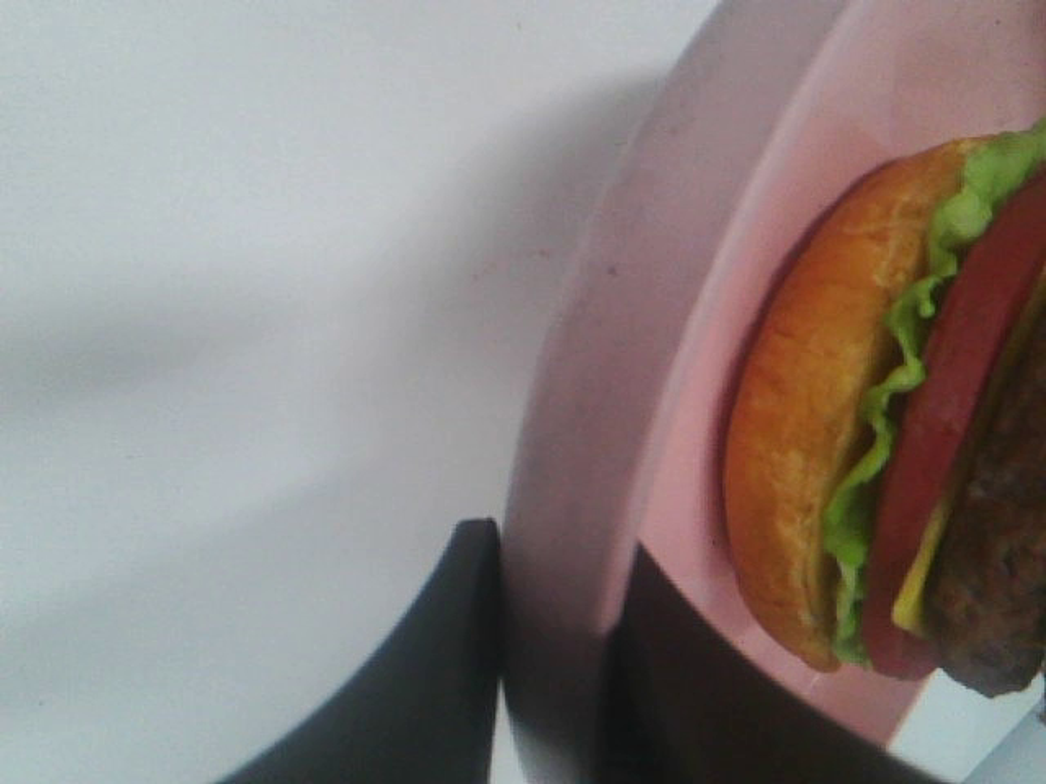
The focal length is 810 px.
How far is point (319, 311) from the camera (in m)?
0.193
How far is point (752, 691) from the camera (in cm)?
7.4
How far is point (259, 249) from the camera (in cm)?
18.2
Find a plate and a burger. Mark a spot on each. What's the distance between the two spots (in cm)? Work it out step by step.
Plate: at (612, 399), depth ≈ 8.3 cm
Burger: at (885, 461), depth ≈ 13.4 cm
Difference in the image plane ≈ 5.2 cm
Depth difference = 13.4 − 8.3 = 5.1 cm
Distance = √(difference in the image plane² + depth difference²) = √(5.2² + 5.1²) = 7.3 cm
